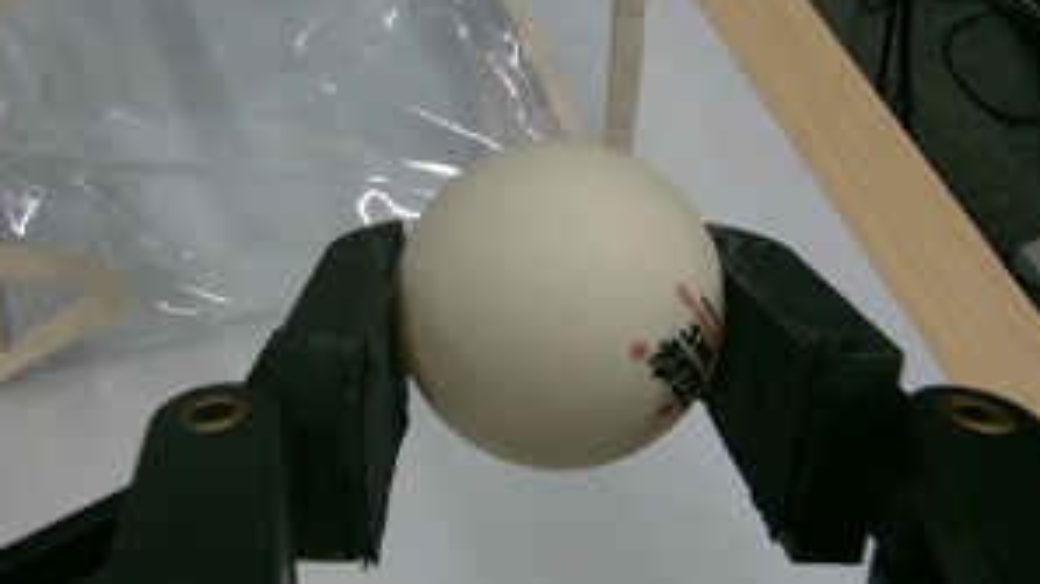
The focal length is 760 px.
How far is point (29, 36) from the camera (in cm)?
31.1
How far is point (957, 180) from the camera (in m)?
1.277
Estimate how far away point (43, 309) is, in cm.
26.0
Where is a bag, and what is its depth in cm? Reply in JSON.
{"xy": [239, 68], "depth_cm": 32.6}
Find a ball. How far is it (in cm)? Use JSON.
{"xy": [555, 298], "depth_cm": 7.9}
